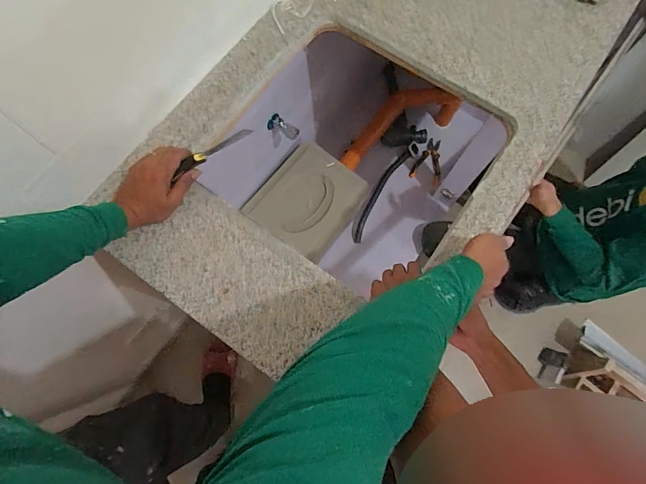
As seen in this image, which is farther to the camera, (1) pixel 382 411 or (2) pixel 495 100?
(2) pixel 495 100

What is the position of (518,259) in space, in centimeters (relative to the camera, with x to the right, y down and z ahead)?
(55.3, 4.8, 109.0)

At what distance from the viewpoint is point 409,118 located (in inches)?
56.40

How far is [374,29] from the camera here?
2.437 feet

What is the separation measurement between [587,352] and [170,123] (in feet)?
4.642

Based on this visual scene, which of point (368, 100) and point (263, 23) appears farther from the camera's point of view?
point (368, 100)

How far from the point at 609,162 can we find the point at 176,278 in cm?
158.3

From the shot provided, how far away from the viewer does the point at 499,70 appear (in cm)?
71.6

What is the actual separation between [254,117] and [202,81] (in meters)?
0.198

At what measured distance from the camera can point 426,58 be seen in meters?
0.717

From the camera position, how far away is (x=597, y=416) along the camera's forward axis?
40.22 inches

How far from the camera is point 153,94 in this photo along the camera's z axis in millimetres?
653

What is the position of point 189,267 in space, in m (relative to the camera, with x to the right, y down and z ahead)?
(-0.212, 0.041, 0.614)

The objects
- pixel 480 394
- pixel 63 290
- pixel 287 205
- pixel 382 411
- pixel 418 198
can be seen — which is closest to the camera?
pixel 382 411

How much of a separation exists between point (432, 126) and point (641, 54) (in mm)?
665

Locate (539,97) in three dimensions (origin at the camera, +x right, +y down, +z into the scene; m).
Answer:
(0.391, -0.261, 0.698)

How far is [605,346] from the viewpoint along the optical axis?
125.6cm

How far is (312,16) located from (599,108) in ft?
3.941

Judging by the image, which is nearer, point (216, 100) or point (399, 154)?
point (216, 100)

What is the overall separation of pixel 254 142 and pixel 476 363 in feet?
2.226

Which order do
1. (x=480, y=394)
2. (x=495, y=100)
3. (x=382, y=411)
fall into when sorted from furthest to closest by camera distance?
1. (x=495, y=100)
2. (x=480, y=394)
3. (x=382, y=411)

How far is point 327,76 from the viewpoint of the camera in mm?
1107

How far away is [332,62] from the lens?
108.1 centimetres
